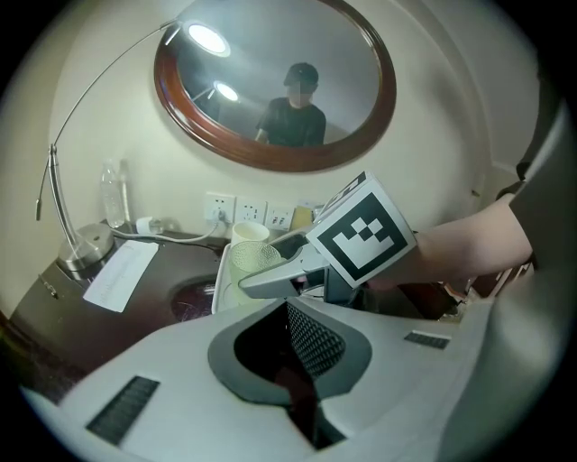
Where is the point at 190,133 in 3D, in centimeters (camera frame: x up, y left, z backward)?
(24.4, 24.2, -26.3)

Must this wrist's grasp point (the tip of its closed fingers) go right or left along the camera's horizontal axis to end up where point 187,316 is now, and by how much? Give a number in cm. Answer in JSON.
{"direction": "left", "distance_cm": 18.0}

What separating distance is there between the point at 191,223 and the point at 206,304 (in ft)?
0.932

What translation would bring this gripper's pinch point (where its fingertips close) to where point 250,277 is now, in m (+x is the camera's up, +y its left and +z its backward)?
(-0.004, 0.049, -0.041)

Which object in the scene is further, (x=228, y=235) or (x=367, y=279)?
(x=228, y=235)

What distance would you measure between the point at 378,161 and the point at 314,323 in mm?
585

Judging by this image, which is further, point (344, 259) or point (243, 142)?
point (243, 142)

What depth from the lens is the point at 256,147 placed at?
12.71 inches

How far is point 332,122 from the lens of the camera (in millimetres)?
333

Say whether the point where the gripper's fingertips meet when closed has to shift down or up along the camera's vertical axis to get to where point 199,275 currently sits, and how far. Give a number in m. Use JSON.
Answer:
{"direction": "down", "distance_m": 0.054}

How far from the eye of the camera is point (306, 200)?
1.469ft

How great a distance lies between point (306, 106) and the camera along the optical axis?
30.2 cm

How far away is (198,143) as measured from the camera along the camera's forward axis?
11.12 inches

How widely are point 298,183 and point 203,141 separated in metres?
0.297

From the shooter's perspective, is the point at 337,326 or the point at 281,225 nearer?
the point at 337,326

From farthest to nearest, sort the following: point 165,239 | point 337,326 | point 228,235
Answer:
point 228,235, point 165,239, point 337,326

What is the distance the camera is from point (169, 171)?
30.9 centimetres

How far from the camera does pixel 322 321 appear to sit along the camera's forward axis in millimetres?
69

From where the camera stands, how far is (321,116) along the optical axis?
32.2cm

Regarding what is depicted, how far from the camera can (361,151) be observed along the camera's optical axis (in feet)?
1.244

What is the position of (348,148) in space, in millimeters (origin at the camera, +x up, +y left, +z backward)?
(252, -198, -369)

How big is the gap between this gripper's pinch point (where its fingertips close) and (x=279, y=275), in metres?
0.028

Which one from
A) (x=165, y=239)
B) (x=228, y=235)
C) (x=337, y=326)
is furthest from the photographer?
(x=228, y=235)

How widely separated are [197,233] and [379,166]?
707 millimetres

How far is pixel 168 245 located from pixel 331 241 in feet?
1.382

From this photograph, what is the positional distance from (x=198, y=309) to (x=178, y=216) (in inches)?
12.38

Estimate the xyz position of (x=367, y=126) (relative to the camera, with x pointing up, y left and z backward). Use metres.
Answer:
(0.337, -0.272, -0.348)
